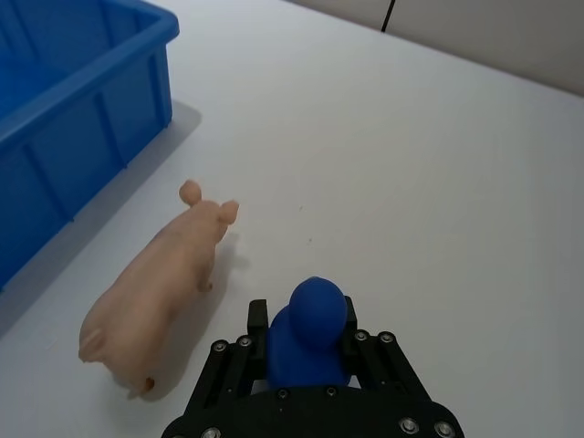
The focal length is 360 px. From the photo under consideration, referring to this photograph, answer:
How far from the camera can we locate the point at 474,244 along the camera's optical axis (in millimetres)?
239

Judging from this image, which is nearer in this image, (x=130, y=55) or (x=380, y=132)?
(x=130, y=55)

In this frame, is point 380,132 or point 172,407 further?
point 380,132

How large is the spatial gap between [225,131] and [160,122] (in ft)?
0.153

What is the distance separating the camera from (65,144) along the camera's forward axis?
0.175 meters

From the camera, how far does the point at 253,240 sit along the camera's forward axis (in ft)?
0.705

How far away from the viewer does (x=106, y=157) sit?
0.690ft

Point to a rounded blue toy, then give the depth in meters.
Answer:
(317, 294), 0.148 meters

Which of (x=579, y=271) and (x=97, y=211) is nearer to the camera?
(x=97, y=211)

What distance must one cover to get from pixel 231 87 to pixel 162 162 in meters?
0.106

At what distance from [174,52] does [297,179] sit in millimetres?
184

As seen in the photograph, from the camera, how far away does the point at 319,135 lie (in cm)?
28.5

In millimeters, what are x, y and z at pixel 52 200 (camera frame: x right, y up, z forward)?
(-121, 10, 182)

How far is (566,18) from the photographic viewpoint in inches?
14.05

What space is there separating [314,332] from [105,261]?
12.1 centimetres

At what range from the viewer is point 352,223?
235mm

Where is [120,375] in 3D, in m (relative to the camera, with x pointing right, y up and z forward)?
(-0.062, -0.057, 0.130)

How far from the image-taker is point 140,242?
20.2cm
